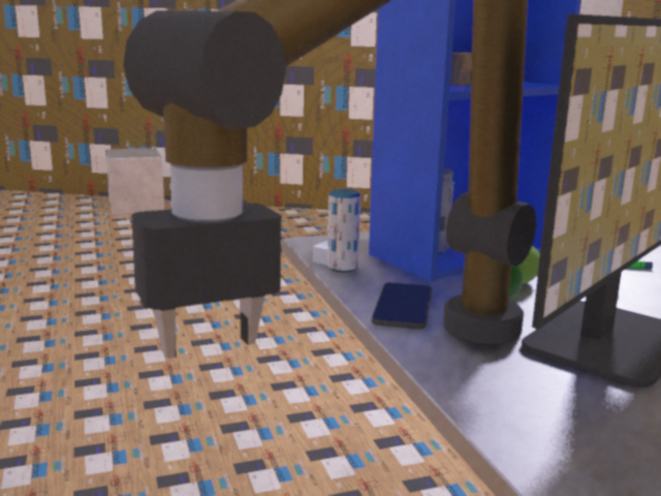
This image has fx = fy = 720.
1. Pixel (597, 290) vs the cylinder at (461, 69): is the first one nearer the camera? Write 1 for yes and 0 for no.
1
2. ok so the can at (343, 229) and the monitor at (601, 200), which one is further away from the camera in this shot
can
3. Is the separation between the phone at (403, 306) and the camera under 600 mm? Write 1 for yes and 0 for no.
0
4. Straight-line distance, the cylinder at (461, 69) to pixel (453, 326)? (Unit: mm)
471
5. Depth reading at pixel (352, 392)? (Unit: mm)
2109
